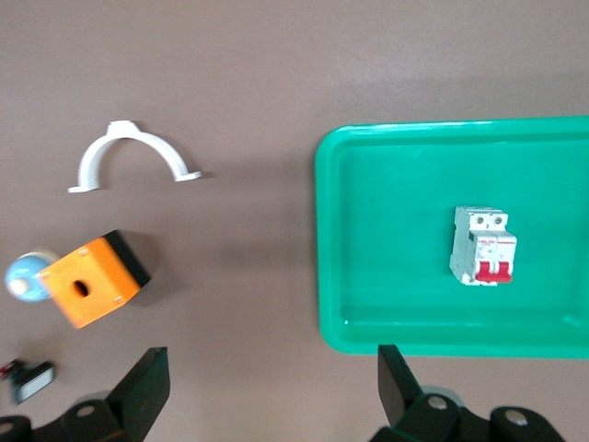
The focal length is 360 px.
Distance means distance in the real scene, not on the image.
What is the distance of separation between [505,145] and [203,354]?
44.1 centimetres

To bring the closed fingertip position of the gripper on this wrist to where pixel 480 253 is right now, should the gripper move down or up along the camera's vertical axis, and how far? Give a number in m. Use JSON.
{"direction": "up", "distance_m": 0.030}

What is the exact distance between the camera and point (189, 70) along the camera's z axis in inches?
14.83

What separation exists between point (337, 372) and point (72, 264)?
0.34m

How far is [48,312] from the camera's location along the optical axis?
1.582ft

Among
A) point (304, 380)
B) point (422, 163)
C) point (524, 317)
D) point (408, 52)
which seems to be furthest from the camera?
point (304, 380)

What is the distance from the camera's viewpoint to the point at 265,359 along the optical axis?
47.0cm

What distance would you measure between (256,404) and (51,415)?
0.32 metres

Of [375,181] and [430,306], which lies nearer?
[375,181]

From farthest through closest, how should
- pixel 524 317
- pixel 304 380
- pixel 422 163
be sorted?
pixel 304 380 > pixel 524 317 > pixel 422 163

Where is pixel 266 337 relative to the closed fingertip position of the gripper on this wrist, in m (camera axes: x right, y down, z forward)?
(-0.028, 0.089, 0.296)

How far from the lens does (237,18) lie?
0.36 m

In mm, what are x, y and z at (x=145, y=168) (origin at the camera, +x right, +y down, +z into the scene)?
(-175, -62, 412)

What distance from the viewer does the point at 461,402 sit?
46.0 centimetres

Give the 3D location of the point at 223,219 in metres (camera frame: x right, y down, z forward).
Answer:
(-0.087, -0.003, 0.421)

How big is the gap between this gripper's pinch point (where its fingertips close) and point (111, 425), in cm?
8.0

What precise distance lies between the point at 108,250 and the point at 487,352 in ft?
1.48

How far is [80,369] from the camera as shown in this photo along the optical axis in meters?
0.51

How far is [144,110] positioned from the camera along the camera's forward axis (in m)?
0.39

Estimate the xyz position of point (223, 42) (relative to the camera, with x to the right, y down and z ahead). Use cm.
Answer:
(-7.6, -18.6, 36.6)

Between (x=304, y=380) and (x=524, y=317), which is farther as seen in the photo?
(x=304, y=380)

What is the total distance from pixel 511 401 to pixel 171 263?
1.532 ft

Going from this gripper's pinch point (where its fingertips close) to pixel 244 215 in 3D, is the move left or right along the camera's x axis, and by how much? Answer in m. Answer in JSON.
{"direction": "left", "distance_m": 0.050}

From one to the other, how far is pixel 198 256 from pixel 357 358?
0.24 meters

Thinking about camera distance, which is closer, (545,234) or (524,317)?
(545,234)

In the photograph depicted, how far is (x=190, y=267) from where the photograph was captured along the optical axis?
17.41 inches

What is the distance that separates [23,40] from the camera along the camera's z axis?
384mm
